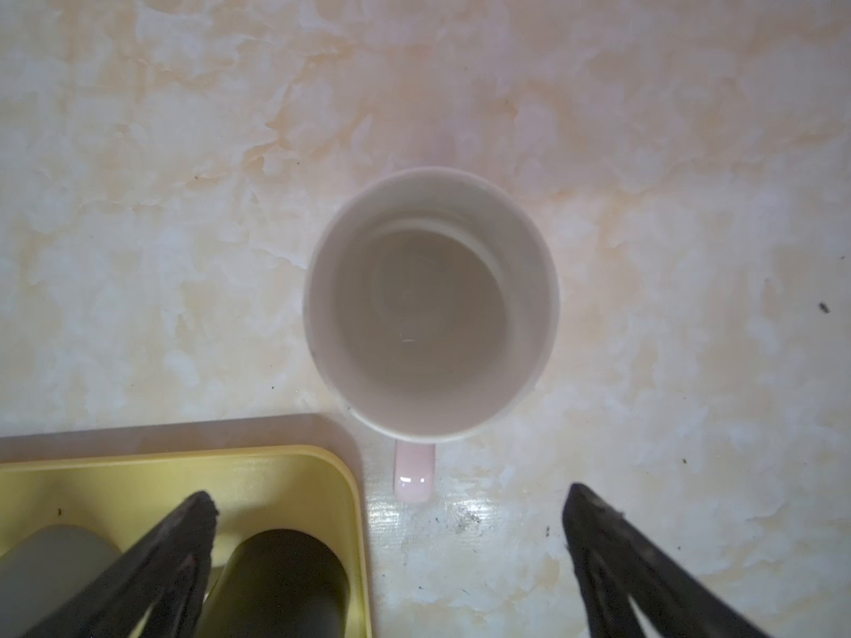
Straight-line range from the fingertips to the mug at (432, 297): 13.1 centimetres.
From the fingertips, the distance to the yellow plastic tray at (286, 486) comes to 14.9 centimetres.
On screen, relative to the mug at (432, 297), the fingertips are lower.
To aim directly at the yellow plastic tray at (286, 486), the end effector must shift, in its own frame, down.
